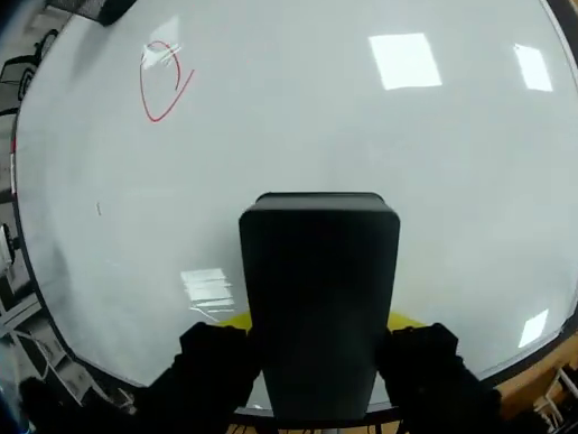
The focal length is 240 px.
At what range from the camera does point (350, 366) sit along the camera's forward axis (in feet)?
0.252

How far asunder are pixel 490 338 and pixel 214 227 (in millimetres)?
230

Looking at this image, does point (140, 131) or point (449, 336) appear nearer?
point (449, 336)

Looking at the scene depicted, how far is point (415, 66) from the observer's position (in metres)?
0.096

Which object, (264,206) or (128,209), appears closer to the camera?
(264,206)

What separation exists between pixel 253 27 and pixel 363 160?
0.105 m

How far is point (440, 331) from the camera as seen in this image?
0.222ft

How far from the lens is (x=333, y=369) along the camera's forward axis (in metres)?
0.078

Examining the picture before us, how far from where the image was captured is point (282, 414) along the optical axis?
0.087 m

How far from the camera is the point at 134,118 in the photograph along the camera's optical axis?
0.135m

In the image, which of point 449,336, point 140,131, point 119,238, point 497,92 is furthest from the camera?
point 119,238

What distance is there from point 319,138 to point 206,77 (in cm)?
8.0

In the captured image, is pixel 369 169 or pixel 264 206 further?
pixel 369 169

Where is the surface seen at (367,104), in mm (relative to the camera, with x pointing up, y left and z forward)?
(58, -39, 107)

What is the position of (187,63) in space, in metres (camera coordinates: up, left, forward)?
(0.099, 0.069, 0.120)

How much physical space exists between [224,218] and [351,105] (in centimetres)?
9.5

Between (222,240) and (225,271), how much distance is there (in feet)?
0.070

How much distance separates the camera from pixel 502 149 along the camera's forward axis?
0.307 ft

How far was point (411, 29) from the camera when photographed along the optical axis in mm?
89

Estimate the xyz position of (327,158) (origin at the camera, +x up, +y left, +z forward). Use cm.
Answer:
(3.0, -2.0, 11.8)

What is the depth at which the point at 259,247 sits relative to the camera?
0.069 metres

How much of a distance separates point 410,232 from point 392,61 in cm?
9.7

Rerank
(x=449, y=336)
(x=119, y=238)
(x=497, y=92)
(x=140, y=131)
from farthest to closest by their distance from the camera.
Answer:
(x=119, y=238) → (x=140, y=131) → (x=497, y=92) → (x=449, y=336)
